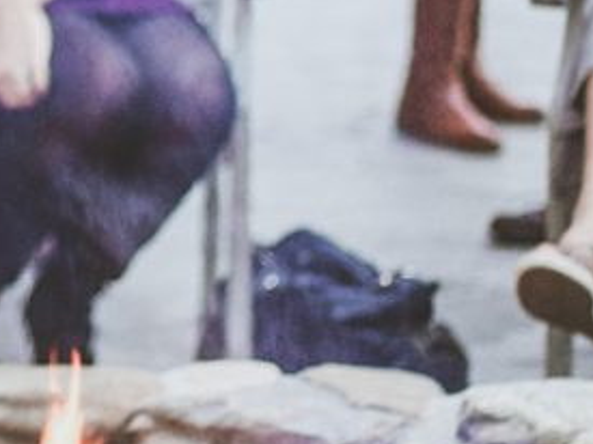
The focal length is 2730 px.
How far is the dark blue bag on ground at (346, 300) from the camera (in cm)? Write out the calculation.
Edges: (252, 331), (469, 357)
Actual span: about 33.0 cm
Span in the image = sqrt((469 - 252)^2 + (357 - 331)^2) = 219 px
Distance = focal length * actual span / span in the image = 2730 * 33.0 / 219 = 411.4 cm
